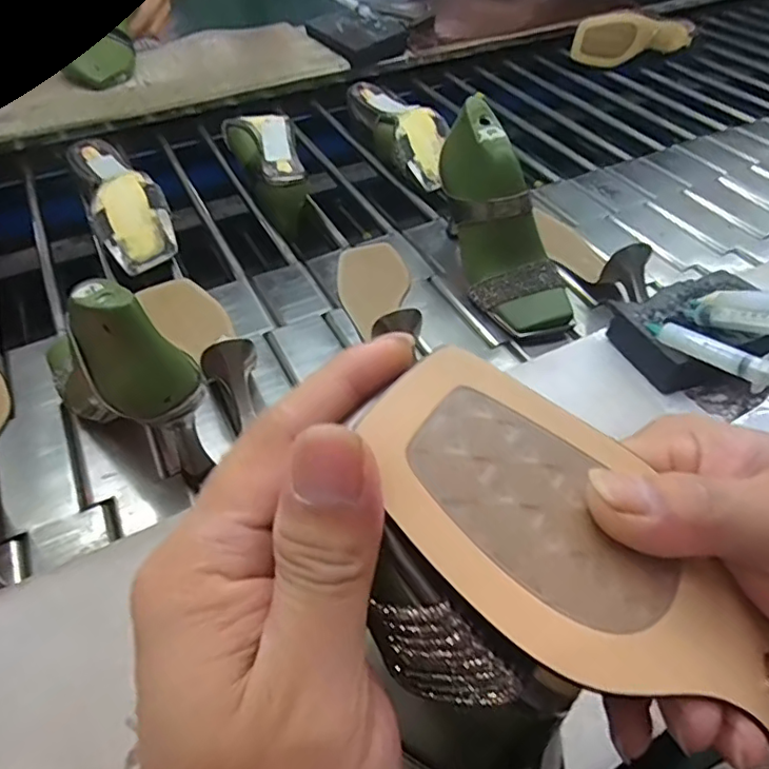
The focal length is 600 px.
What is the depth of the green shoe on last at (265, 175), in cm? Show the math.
Opposite edges: (253, 115), (290, 240)
True span ~ 16.7 cm
Apparent span = sqrt((290 - 253)**2 + (240 - 115)**2) = 130 px
Distance = focal length * true span / apparent span = 600 * 16.7 / 130 = 77.1 cm
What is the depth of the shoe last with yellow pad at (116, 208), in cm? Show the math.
Opposite edges: (95, 139), (148, 271)
True span ~ 17.2 cm
Apparent span = sqrt((148 - 95)**2 + (271 - 139)**2) = 142 px
Distance = focal length * true span / apparent span = 600 * 17.2 / 142 = 72.7 cm
